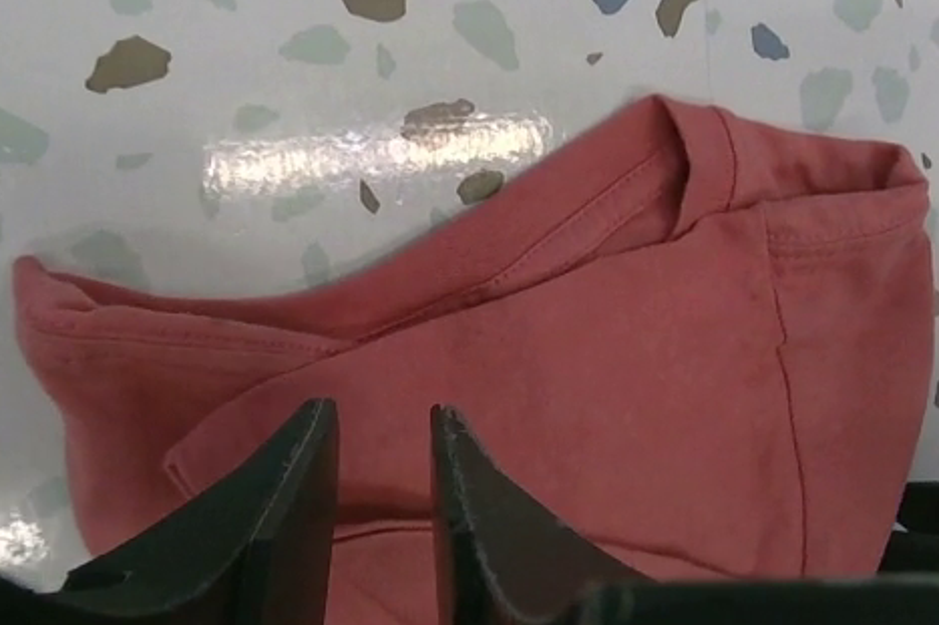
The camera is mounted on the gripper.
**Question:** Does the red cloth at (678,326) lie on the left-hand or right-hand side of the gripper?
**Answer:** Right

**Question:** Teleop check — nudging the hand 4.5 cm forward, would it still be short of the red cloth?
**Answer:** Yes

